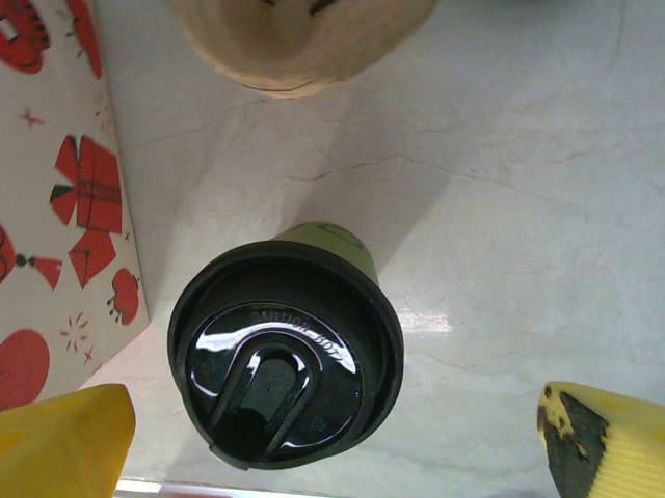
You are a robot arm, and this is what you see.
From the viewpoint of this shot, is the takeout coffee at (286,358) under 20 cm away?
yes
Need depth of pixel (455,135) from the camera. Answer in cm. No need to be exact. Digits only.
22
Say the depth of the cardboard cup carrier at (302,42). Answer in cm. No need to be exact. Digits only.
16
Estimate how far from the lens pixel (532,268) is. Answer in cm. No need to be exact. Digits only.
24
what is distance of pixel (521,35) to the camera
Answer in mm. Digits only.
207
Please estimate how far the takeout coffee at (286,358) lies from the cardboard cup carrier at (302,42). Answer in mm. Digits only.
119
